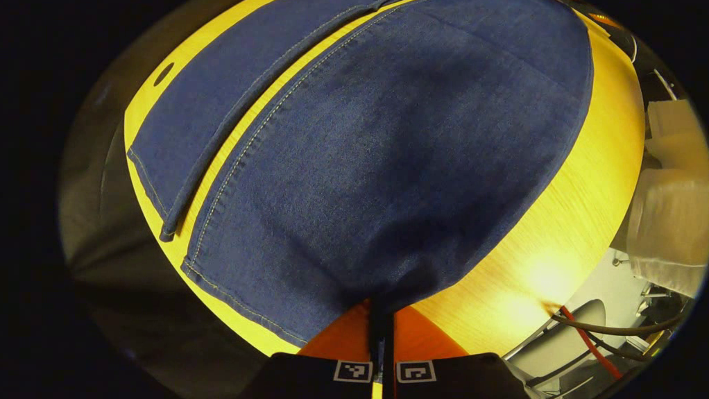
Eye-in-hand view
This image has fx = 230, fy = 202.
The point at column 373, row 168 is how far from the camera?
Roughly 11.9 cm
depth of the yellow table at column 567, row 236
Roughly 9.8 cm
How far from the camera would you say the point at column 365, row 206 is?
Roughly 12.2 cm
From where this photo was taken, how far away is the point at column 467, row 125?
Roughly 10.6 cm
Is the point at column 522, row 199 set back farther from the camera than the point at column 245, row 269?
No
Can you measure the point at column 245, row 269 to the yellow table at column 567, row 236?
Roughly 23.2 cm
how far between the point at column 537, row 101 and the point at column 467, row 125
Roughly 5.9 cm
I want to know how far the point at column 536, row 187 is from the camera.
Roughly 9.8 cm
